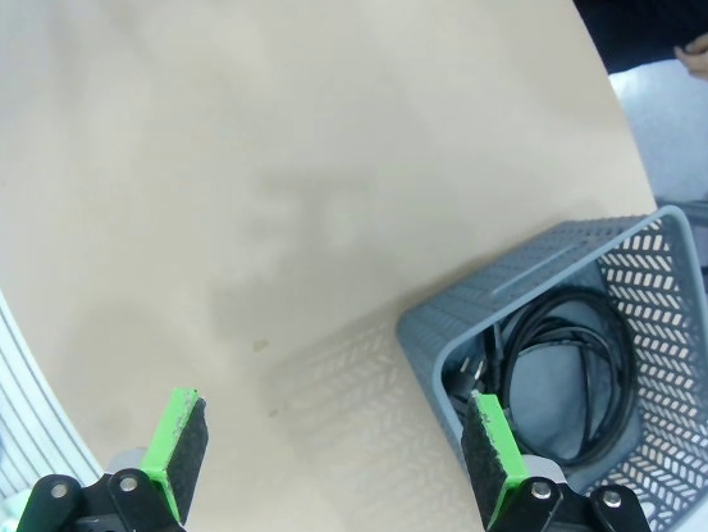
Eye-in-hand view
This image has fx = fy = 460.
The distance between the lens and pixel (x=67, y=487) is 8 centimetres.
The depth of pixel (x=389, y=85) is 36 centimetres.
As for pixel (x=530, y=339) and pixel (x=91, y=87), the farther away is pixel (x=530, y=339).
